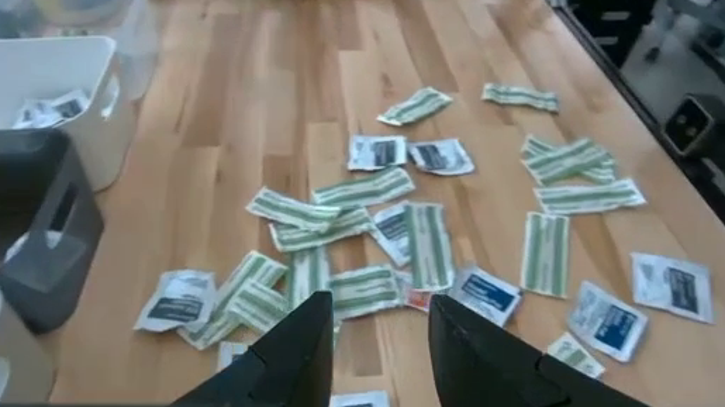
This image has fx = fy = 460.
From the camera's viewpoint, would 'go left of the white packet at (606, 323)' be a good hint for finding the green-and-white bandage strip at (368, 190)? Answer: yes
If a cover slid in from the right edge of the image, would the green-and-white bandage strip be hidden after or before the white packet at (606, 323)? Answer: after
